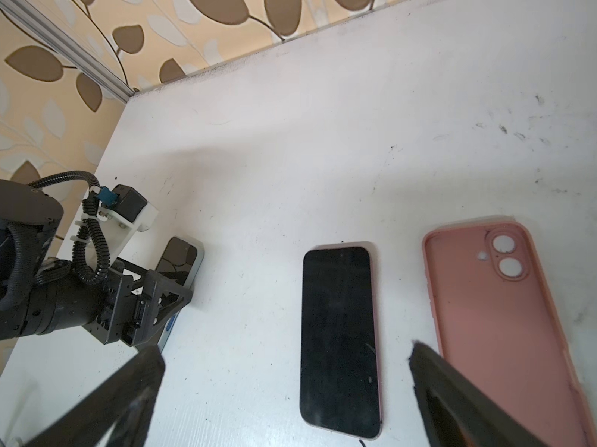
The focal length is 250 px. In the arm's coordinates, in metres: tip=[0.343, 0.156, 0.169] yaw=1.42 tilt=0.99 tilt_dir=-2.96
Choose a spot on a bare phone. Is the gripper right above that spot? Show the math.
Bare phone: pixel (339, 336)
Going straight down, the gripper lands at: (362, 355)
Error right in the image ~ -0.019 m
Error up in the image ~ 0.014 m
Image right, in the arm's axes = (cos(yaw), sin(yaw)) = (cos(1.42), sin(1.42)) = (0.150, 0.989)
Image up, in the arm's axes = (-sin(yaw), cos(yaw)) = (-0.989, 0.150)
Move = error right * image right + error up * image up = -0.019 * (0.150, 0.989) + 0.014 * (-0.989, 0.150) = (-0.017, -0.017) m
New position = tip + move = (0.343, 0.156) + (-0.017, -0.017) = (0.326, 0.139) m
Length of the move = sqrt((-0.017)**2 + (-0.017)**2) = 0.024 m
Lined up (within 0.02 m)? 0.024 >= 0.02, so no
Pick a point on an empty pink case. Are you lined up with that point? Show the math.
Empty pink case: pixel (492, 329)
Going straight down, the gripper lands at: (362, 355)
Error right in the image ~ 0.096 m
Error up in the image ~ 0.018 m
Image right, in the arm's axes = (cos(yaw), sin(yaw)) = (cos(1.42), sin(1.42)) = (0.150, 0.989)
Image up, in the arm's axes = (-sin(yaw), cos(yaw)) = (-0.989, 0.150)
Move = error right * image right + error up * image up = 0.096 * (0.150, 0.989) + 0.018 * (-0.989, 0.150) = (-0.003, 0.098) m
New position = tip + move = (0.343, 0.156) + (-0.003, 0.098) = (0.340, 0.254) m
Length of the move = sqrt((-0.003)**2 + 0.098**2) = 0.098 m
Lined up (within 0.02 m)? 0.098 >= 0.02, so no
